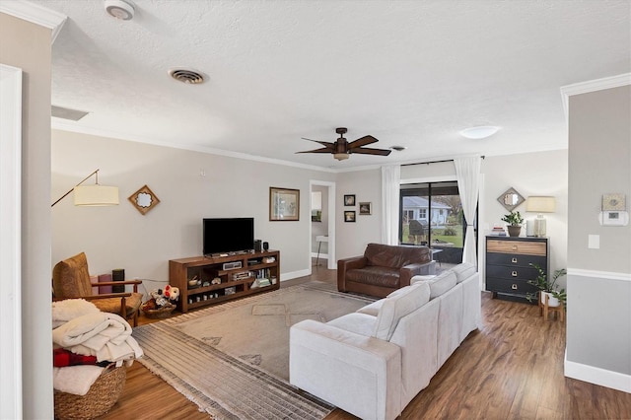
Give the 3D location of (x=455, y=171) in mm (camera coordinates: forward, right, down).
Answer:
(6141, 2757, -770)

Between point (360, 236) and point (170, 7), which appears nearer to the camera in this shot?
point (170, 7)

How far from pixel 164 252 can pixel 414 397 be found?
13.3 ft

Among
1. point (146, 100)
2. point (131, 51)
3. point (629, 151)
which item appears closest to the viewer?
point (131, 51)

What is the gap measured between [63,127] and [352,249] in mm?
5920

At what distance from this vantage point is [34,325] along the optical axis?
165cm

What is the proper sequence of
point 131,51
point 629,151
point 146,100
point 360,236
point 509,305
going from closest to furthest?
1. point 131,51
2. point 629,151
3. point 146,100
4. point 509,305
5. point 360,236

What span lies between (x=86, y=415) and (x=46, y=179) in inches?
65.0

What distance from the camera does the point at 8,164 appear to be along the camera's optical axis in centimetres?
155

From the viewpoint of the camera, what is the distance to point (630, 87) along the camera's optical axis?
2.53m

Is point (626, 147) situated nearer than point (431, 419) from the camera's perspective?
No

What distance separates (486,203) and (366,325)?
421cm

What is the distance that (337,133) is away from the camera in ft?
13.6

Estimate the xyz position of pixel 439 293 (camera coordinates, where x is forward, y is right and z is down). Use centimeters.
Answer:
(288, 115, 77)

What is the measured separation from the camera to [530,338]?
360cm

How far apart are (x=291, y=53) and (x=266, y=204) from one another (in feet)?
14.5

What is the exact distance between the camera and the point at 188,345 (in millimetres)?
3342

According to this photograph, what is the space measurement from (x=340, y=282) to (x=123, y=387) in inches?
142

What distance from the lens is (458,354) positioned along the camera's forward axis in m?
3.18

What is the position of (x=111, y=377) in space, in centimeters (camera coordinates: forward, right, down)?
(225, -147, 121)

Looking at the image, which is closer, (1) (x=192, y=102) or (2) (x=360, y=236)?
(1) (x=192, y=102)

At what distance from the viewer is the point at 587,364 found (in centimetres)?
269

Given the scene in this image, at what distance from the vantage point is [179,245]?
5.05 m
